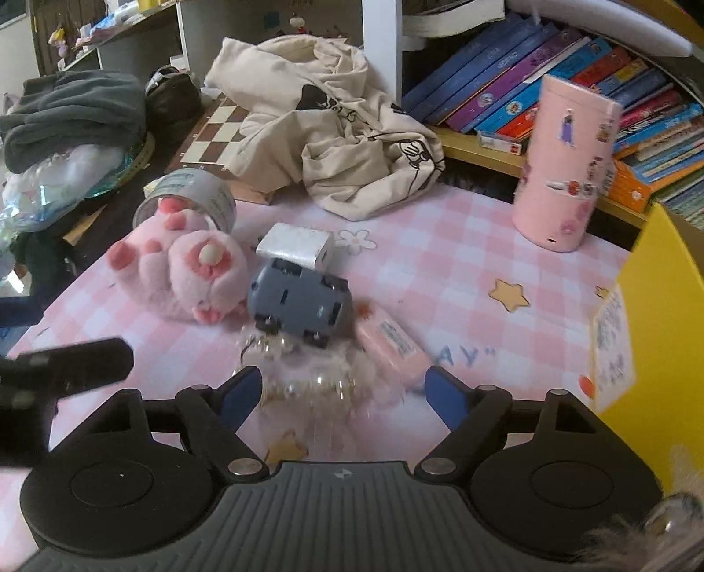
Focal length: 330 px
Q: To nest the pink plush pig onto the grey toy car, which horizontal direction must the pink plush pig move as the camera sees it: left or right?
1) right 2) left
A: 1
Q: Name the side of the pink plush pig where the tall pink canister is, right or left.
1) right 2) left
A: 1
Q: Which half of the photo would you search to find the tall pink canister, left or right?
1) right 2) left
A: 1
